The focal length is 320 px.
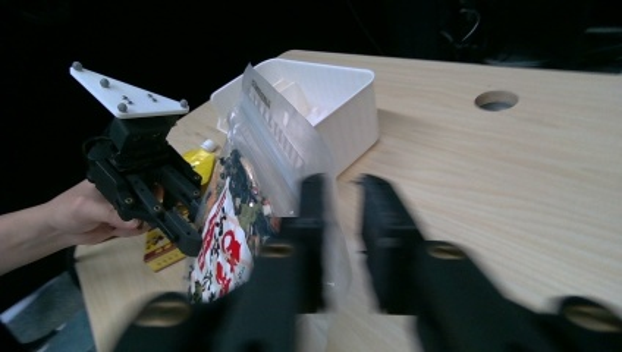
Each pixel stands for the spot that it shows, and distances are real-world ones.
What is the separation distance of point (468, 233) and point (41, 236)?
412mm

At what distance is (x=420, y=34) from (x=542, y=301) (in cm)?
141.2

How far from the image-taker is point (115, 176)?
0.874ft

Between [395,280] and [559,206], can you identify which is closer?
[395,280]

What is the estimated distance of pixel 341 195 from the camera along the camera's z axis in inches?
14.39

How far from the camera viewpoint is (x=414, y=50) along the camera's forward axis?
4.801 ft

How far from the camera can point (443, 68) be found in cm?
50.3

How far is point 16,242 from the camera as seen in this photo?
0.319m

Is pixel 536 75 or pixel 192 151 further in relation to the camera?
pixel 192 151

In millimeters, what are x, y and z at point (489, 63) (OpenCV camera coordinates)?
(934, -591, 1648)

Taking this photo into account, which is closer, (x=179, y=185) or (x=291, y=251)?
(x=291, y=251)

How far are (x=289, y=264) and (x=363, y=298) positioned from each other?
0.735 ft

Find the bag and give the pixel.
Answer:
[242,213]

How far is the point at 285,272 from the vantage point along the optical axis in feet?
0.211

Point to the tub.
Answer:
(330, 103)

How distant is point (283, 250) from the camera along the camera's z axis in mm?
71

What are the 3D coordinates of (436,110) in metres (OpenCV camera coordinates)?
(0.170, -0.089, 0.428)

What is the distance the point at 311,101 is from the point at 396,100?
0.128 metres

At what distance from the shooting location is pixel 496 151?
340 mm
